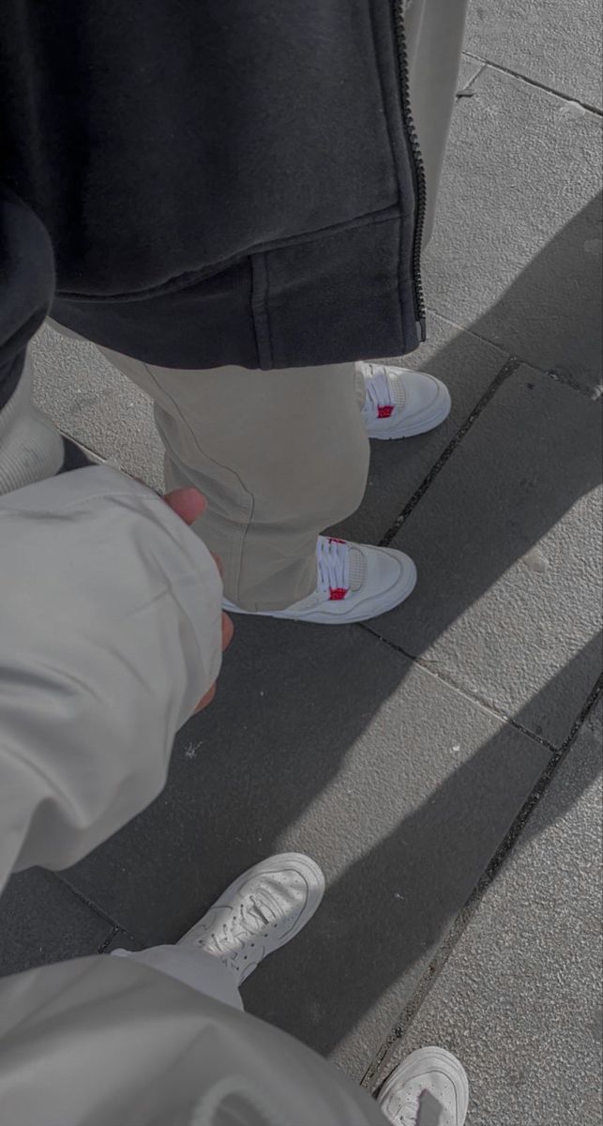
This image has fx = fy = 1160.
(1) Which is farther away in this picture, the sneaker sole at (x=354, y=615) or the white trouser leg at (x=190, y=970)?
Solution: That's the sneaker sole.
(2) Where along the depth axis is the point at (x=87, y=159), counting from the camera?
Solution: Approximately 0.824 metres.
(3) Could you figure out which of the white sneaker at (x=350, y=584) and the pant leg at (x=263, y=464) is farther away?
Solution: It's the white sneaker.
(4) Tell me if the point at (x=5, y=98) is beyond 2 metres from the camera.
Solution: no
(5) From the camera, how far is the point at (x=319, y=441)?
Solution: It's about 1.139 metres away.
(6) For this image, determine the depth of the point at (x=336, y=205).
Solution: 0.901 metres.
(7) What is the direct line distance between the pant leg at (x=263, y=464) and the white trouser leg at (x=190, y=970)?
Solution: That's roughly 0.547 metres.
